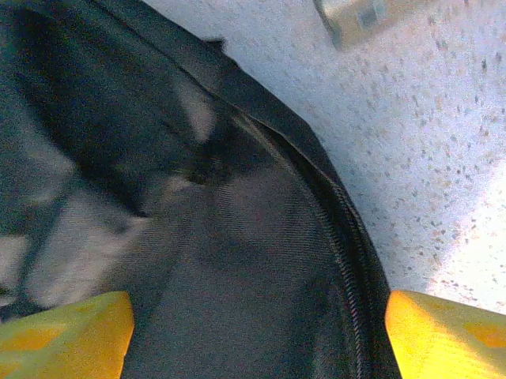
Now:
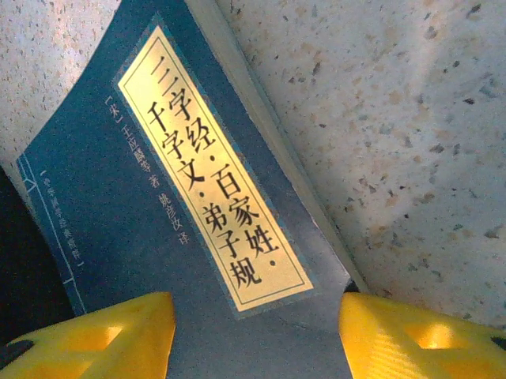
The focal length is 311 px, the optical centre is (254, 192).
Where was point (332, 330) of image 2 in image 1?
moved
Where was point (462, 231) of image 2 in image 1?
out of view
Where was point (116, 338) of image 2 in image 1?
on the gripper
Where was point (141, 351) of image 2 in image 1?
on the gripper
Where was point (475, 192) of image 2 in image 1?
out of view
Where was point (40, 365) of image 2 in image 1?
on the gripper
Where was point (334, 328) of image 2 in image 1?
moved
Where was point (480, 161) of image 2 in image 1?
out of view
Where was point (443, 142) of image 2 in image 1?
out of view
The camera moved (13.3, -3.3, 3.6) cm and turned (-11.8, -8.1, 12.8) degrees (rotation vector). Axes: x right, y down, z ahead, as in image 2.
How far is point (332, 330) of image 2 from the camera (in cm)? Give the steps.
In image 1: it moved, so can't triangulate
Depth ≈ 9.3 cm
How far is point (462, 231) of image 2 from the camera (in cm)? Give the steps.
In image 1: out of view, so can't triangulate
Depth ≈ 7.7 cm
